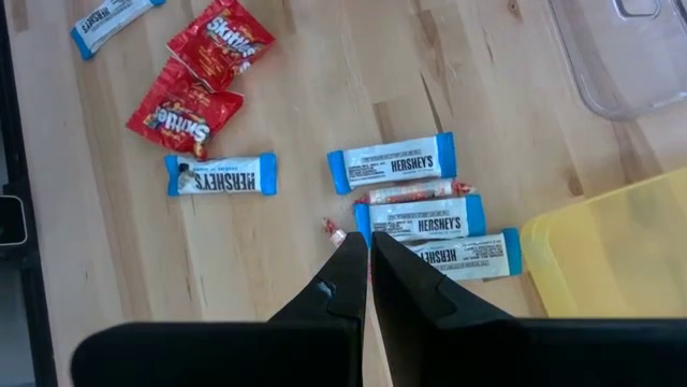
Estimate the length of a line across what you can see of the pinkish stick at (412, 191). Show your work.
Actual size ≈ 8.2 cm
Edge pixels: (360, 198), (469, 185)
Apparent size = √((469 - 360)² + (198 - 185)²) = 110 px
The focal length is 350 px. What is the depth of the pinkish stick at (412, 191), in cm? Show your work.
Distance from the camera = focal length × actual size / apparent size = 350 × 8.2 / 110 = 26.1 cm
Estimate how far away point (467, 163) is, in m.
0.267
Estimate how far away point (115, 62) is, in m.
0.317
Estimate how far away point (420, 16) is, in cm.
28.3
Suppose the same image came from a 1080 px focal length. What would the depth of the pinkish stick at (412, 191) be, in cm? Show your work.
Distance from the camera = focal length × actual size / apparent size = 1080 × 8.2 / 110 = 80.5 cm
